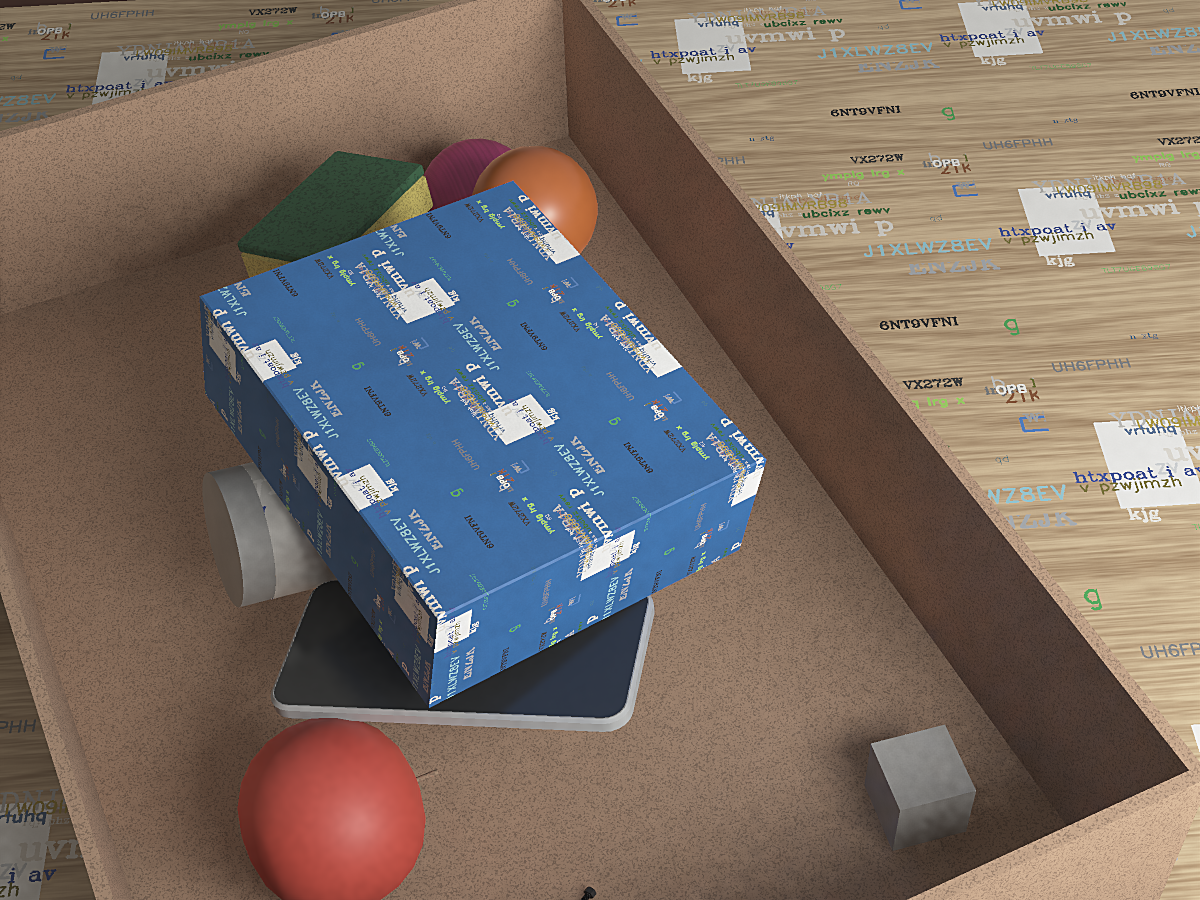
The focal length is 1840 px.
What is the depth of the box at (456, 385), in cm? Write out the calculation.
True size ≈ 20.6 cm
Opposite edges: (352, 240), (617, 611)
Size in the image = √((617 − 352)² + (611 − 240)²) = 456 px
Distance from the camera = focal length × true size / size in the image = 1840 × 20.6 / 456 = 83.1 cm
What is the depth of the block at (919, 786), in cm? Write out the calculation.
True size ≈ 4.8 cm
Opposite edges: (906, 735), (933, 839)
Size in the image = √((933 − 906)² + (839 − 735)²) = 107 px
Distance from the camera = focal length × true size / size in the image = 1840 × 4.8 / 107 = 82.5 cm
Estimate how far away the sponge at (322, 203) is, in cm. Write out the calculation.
True size ≈ 9.7 cm
Opposite edges: (250, 230), (422, 166)
Size in the image = √((422 − 250)² + (230 − 166)²) = 184 px
Distance from the camera = focal length × true size / size in the image = 1840 × 9.7 / 184 = 97.0 cm
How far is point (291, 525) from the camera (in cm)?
82.1
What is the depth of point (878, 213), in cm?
110.0
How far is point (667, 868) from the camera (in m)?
0.813
